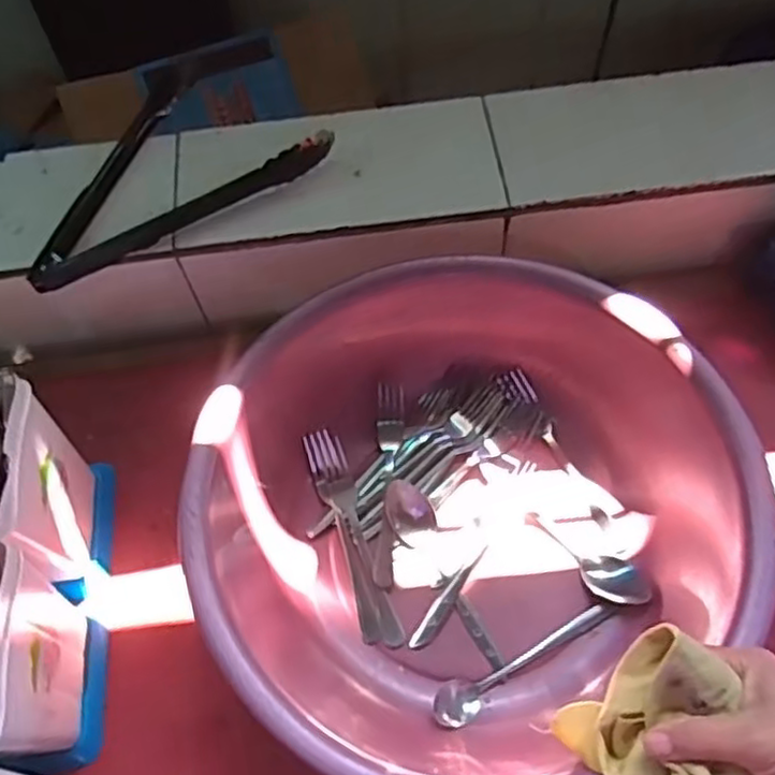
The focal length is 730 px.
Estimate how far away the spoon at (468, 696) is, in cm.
54.5
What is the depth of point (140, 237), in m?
0.68
